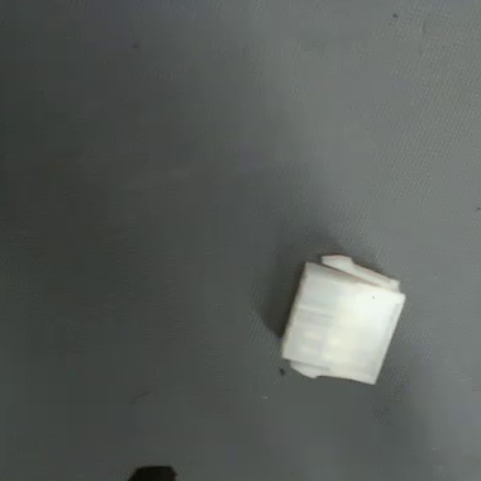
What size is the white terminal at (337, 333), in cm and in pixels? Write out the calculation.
Actual size ~ 2.7 cm
Opposite edges: (324, 375), (360, 267)
Size in pixels = sqrt((360 - 324)**2 + (375 - 267)**2) = 114 px
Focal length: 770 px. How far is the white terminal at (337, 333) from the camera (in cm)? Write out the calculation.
Distance from the camera = focal length * actual size / size in pixels = 770 * 2.7 / 114 = 18.2 cm
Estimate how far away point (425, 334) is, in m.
0.19
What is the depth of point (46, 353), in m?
0.19
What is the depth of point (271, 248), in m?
0.18
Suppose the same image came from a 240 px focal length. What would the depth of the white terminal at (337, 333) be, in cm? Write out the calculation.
Distance from the camera = focal length * actual size / size in pixels = 240 * 2.7 / 114 = 5.7 cm
